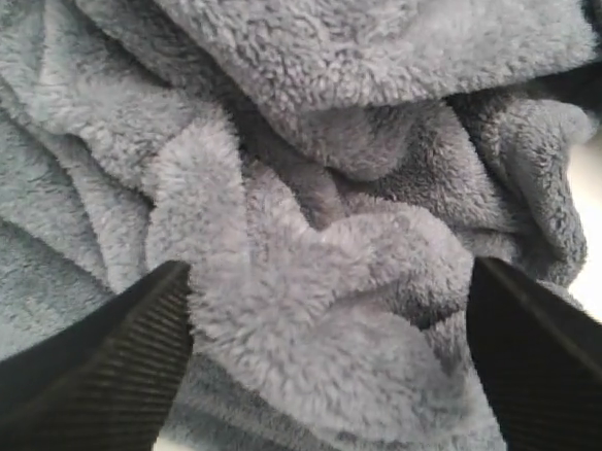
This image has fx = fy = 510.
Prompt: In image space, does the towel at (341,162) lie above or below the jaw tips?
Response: above

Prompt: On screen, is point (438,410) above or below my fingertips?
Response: below

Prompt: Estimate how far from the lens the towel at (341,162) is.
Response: 15.7 centimetres

